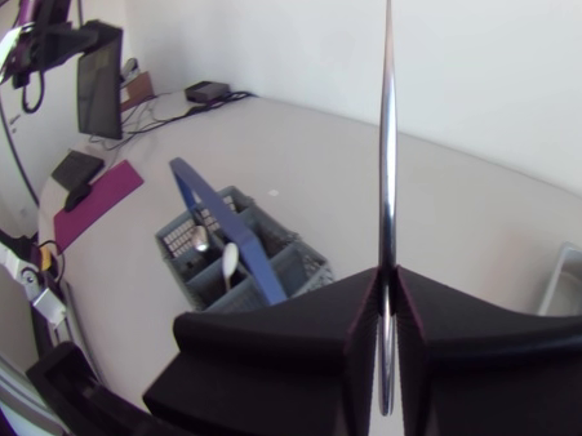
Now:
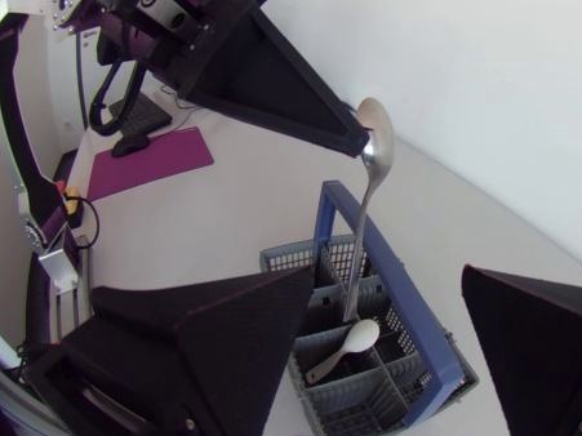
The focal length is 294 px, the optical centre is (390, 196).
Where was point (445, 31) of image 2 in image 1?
out of view
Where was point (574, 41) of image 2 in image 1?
out of view
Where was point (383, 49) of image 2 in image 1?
[262, 33]
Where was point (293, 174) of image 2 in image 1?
[206, 166]
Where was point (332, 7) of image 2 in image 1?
[212, 11]
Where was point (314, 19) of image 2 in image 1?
[201, 28]
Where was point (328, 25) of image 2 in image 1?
[213, 28]
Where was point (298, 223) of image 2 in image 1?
hidden
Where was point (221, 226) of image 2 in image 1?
[157, 226]
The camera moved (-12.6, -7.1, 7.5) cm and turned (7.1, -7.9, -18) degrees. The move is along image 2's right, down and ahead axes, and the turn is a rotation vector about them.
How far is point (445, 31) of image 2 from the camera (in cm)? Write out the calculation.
Match in image 1: out of view, so can't triangulate
Depth ≈ 71.5 cm
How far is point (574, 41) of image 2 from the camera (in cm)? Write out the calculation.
Match in image 1: out of view, so can't triangulate
Depth ≈ 49.2 cm
